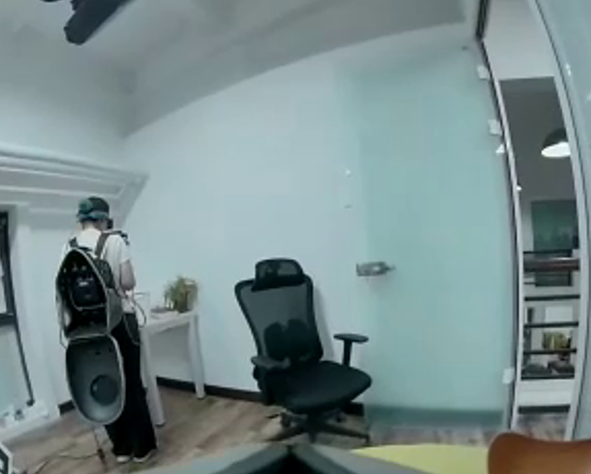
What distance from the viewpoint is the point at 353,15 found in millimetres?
2048

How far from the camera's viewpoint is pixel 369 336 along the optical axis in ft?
6.266

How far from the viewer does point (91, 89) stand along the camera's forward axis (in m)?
2.749

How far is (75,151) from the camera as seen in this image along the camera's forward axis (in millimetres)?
2605

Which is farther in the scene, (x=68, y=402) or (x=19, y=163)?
(x=68, y=402)

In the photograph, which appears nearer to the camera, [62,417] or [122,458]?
[122,458]

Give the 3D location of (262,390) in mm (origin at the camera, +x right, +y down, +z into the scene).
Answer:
(-183, 836, 1548)

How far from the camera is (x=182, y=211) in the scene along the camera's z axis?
2666 millimetres

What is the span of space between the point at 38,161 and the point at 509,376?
3.452 m

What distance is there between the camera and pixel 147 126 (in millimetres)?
2921

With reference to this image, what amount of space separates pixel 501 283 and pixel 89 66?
4006 millimetres

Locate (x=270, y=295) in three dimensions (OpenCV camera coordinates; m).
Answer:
(-0.154, 0.361, 1.878)

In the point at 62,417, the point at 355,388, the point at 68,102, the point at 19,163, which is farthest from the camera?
the point at 68,102

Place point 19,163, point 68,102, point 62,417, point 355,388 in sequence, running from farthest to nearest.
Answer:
point 68,102, point 62,417, point 19,163, point 355,388

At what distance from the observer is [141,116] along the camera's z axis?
2983 mm

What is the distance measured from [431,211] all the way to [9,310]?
11.722ft

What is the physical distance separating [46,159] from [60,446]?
7.065 feet

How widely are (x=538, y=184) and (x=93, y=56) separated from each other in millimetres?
4042

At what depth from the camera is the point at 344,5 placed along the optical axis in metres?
2.083

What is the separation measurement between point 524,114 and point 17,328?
4440mm

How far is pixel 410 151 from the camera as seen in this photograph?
6.022ft

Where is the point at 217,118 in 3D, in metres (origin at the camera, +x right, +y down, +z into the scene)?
(-0.641, -0.995, 2.515)
